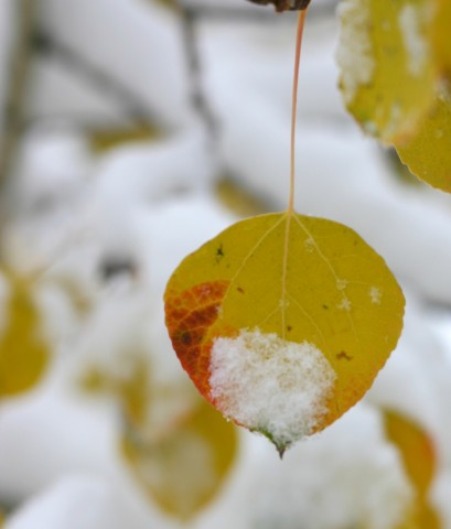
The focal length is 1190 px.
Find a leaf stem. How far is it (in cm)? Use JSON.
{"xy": [296, 104], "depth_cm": 24.3}
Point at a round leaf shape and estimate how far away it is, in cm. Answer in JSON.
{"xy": [283, 322], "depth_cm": 24.5}
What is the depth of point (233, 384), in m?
0.251
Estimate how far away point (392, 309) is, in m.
0.243
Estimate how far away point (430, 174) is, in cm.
23.7
